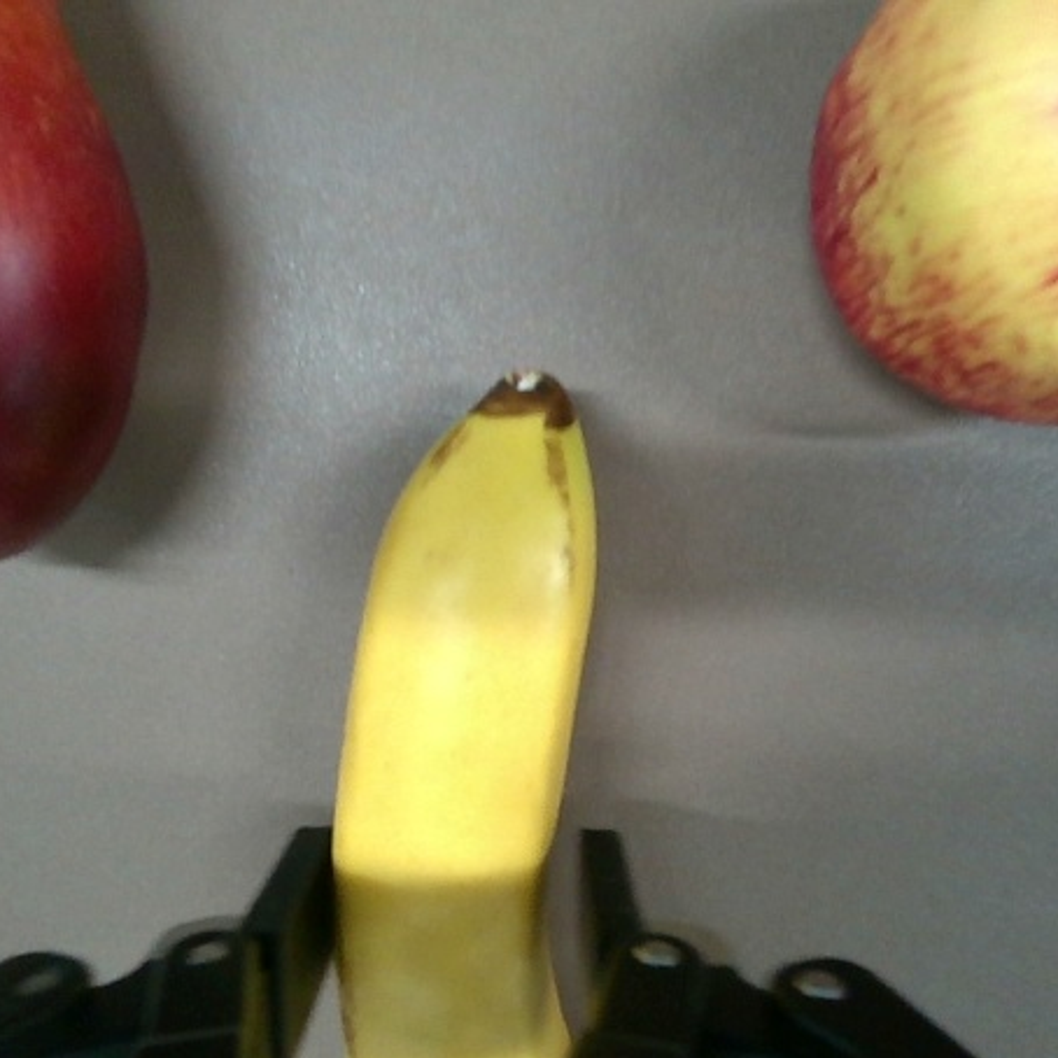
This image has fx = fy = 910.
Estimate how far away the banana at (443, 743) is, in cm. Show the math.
Actual size ~ 3.5 cm
Opposite edges: (346, 738), (567, 751)
Size in the image = sqrt((567 - 346)**2 + (751 - 738)**2) = 221 px
Distance from the camera = focal length * actual size / size in the image = 910 * 3.5 / 221 = 14.4 cm
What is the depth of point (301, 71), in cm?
15.4
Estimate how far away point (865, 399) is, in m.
0.155
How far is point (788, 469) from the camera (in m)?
0.158
